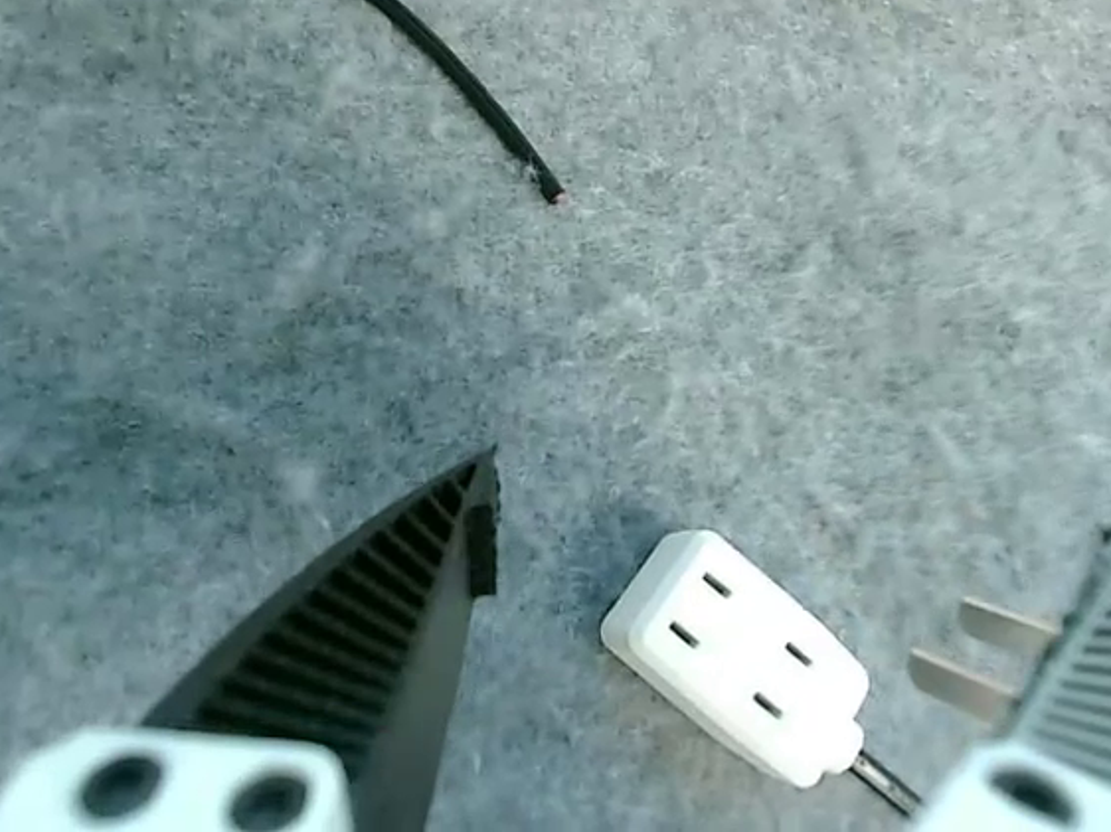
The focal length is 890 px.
1. For a two-finger grasp, how wide is the outlet socket at (738,657) in centimeters? Number only.
2.3
